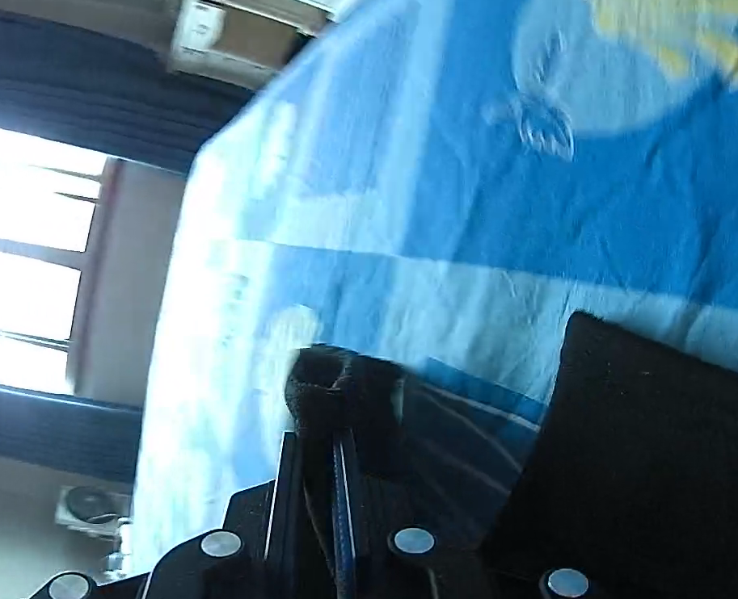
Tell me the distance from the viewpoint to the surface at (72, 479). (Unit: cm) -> 270.7 cm
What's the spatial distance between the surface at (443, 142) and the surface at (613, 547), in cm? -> 20.1 cm
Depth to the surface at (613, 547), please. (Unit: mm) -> 103 mm
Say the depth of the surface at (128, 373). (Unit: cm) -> 295.1 cm
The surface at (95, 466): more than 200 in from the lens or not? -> no
